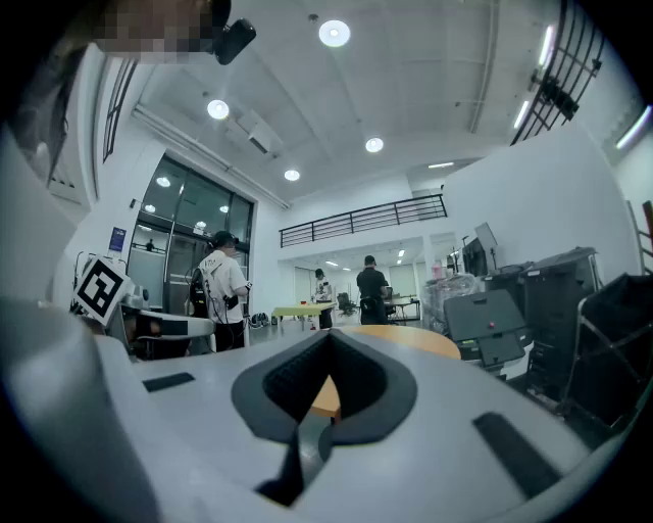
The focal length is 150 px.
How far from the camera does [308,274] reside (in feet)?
26.186

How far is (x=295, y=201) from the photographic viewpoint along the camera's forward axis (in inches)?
267.20

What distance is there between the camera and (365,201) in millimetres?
5155

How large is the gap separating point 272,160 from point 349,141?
2901 mm

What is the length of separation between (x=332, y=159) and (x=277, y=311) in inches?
209.26

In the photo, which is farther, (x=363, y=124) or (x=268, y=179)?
(x=268, y=179)

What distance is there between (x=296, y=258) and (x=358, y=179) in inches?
156.89

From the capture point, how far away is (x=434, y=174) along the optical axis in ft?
15.571

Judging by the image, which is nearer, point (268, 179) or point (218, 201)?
point (218, 201)

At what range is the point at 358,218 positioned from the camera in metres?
5.126

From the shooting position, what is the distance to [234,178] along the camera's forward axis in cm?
467.0

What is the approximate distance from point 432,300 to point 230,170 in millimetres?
6253

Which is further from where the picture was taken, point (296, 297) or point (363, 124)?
point (296, 297)

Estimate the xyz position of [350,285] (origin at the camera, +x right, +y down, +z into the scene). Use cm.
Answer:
(124.0, 159.0, 848.2)

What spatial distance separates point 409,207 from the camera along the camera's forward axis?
4.371m

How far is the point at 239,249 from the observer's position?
16.984 feet

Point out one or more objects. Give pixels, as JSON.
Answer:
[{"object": "blue sign", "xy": [120, 240]}]

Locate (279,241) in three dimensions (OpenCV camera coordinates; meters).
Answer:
(-2.142, -0.675, 6.504)
